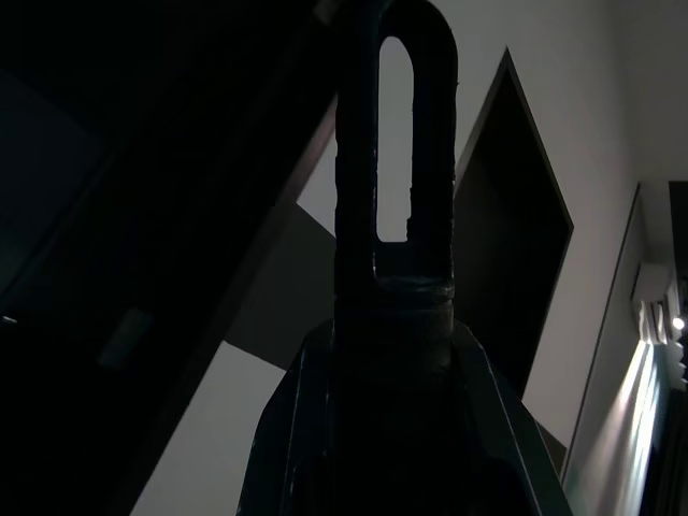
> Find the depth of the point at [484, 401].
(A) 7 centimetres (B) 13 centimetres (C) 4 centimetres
(A)
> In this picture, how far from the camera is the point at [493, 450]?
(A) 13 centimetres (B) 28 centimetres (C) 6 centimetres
(C)
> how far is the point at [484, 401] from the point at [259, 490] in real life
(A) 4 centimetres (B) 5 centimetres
(A)
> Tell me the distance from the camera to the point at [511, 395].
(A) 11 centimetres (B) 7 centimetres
(B)
